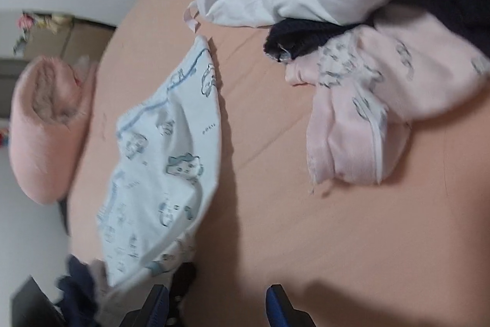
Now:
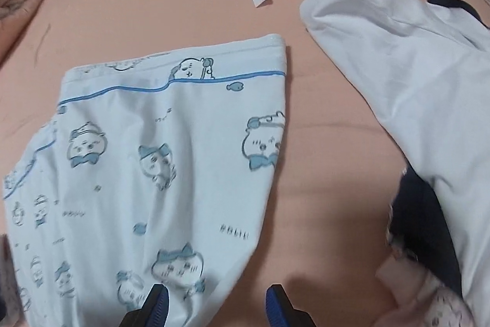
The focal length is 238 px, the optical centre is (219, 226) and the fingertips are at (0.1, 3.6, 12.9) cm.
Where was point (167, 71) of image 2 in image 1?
[165, 88]
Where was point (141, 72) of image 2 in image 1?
[154, 98]
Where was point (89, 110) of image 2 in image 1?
[134, 129]
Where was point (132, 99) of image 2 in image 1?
[152, 111]
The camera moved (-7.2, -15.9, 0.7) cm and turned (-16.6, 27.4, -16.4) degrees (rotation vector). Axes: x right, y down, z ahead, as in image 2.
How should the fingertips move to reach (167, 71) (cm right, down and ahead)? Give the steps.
Same point in image 1: (165, 88)
Lens distortion: too large to triangulate
Depth by eye: about 15.9 cm
Right of the camera: about -4.3 cm
Down from the camera: about -12.5 cm
Offset = (right, down, depth) - fingertips = (-4.3, -12.5, 15.9) - (0.1, 3.6, 12.9) = (-4.4, -16.1, 3.0) cm
Would closing now pinch that exact spot? no
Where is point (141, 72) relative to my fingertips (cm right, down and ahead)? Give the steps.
Same point in image 1: (154, 98)
Lens distortion: too large to triangulate
Depth by eye: about 16.6 cm
Right of the camera: about -6.8 cm
Down from the camera: about -13.3 cm
Offset = (right, down, depth) - fingertips = (-6.8, -13.3, 16.6) - (0.1, 3.6, 12.9) = (-6.9, -16.9, 3.7) cm
Would closing now pinch that exact spot? no
